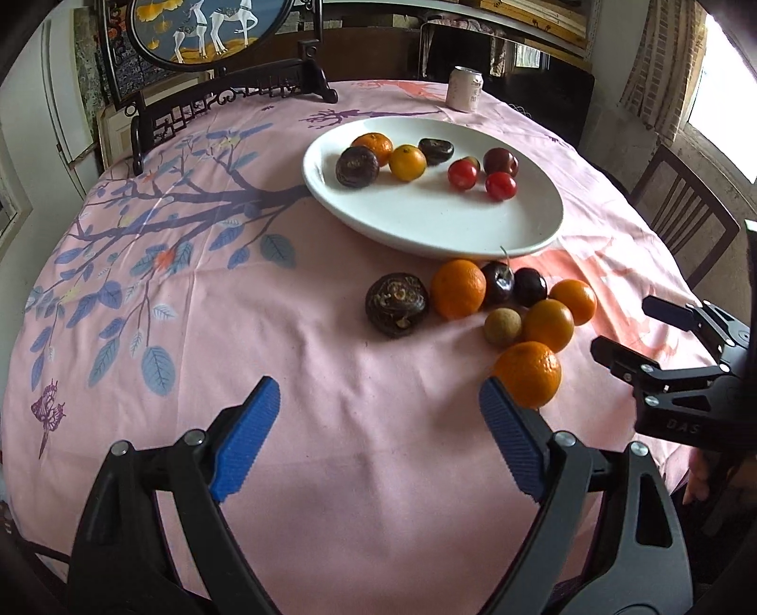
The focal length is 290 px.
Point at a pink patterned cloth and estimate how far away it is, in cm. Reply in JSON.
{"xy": [189, 294], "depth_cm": 18.6}
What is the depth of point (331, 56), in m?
0.841
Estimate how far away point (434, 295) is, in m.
0.178
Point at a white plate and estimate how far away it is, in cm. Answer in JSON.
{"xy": [439, 227], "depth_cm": 23.2}
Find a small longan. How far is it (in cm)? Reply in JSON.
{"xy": [502, 326], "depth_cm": 16.6}
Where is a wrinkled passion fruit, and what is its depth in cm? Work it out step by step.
Pixel: (396, 304)
Endpoints: (373, 326), (420, 280)
Span in pixels = √((420 - 373)² + (326 - 280)²) = 66 px
Real span ≈ 4.1 cm
Distance from the camera = focal length · real span / span in pixels = 290 · 4.1 / 66 = 18.0 cm
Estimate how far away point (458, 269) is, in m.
0.172
